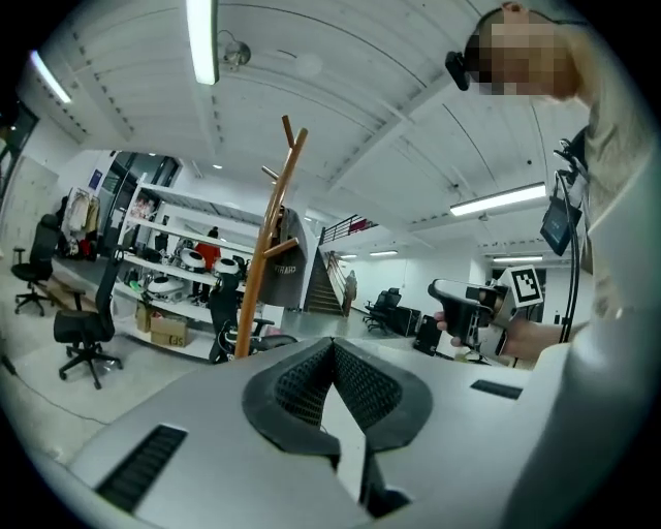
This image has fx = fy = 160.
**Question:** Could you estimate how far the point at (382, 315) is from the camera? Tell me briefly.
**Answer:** That's 3.78 meters.

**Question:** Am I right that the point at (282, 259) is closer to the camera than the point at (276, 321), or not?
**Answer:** yep

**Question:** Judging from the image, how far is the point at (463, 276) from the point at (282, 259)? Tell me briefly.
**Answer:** The distance is about 4.06 meters.

